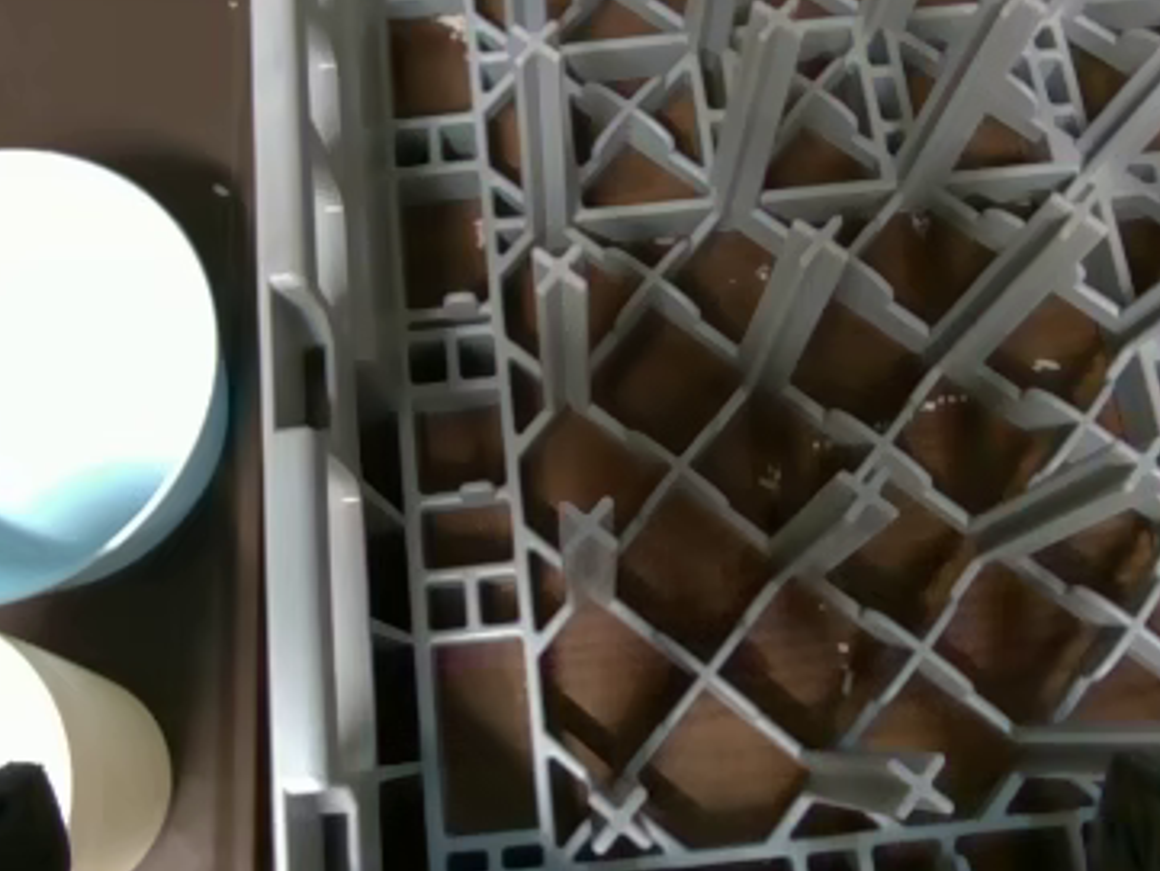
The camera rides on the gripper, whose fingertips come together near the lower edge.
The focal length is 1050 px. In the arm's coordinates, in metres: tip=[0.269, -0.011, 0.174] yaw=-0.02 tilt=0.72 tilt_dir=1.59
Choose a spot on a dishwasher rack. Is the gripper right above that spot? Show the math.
Dishwasher rack: pixel (888, 380)
Going straight down, the gripper lands at: (577, 812)
Gap right in the picture: about 0.086 m
Gap up in the picture: about 0.115 m
Picture right, in the arm's axes = (cos(yaw), sin(yaw)) = (cos(-0.02), sin(-0.02)) = (1.000, -0.020)
Picture up, in the arm's axes = (-sin(yaw), cos(yaw)) = (0.020, 1.000)
Move = gap right * picture right + gap up * picture up = 0.086 * (1.000, -0.020) + 0.115 * (0.020, 1.000) = (0.088, 0.113) m
New position = tip + move = (0.269, -0.011) + (0.088, 0.113) = (0.357, 0.102) m
Length of the move = sqrt(0.088^2 + 0.113^2) = 0.143 m
Lined up (within 0.02 m)? 0.143 >= 0.02, so no
